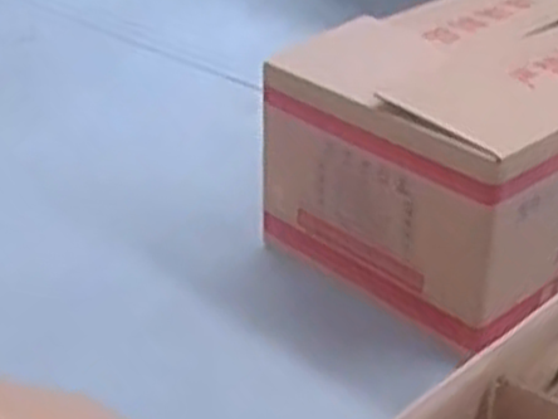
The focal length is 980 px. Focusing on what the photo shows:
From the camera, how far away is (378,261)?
1385 millimetres

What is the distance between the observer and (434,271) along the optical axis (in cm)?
133.6

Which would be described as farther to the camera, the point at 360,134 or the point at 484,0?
the point at 484,0

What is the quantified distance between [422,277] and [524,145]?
24.9 cm

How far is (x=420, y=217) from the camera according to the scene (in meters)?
1.314

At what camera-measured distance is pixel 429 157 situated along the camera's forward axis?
1264mm

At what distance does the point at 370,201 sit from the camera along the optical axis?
1.351 metres

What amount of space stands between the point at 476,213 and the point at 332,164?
22.9cm

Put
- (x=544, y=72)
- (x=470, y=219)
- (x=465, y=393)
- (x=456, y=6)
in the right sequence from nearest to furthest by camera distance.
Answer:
1. (x=465, y=393)
2. (x=470, y=219)
3. (x=544, y=72)
4. (x=456, y=6)

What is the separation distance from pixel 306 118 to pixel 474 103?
9.97 inches

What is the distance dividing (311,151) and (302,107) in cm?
6.4

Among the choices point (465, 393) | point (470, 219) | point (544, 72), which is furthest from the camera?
point (544, 72)

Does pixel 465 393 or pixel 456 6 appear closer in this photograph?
pixel 465 393

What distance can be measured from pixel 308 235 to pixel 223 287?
5.99 inches

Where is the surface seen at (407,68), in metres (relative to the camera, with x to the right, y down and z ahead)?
(0.195, -0.213, 1.473)

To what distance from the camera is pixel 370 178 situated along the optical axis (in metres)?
1.332

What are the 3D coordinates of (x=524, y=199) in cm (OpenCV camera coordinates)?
(31.7, -1.3, 125.6)

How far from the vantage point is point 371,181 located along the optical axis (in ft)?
4.376

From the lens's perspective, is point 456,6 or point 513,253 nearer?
point 513,253

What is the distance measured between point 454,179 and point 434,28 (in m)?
0.371

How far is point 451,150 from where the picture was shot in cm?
123.7

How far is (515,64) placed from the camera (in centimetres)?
140.6

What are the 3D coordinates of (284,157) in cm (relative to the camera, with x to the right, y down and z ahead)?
(0.9, -7.7, 146.5)
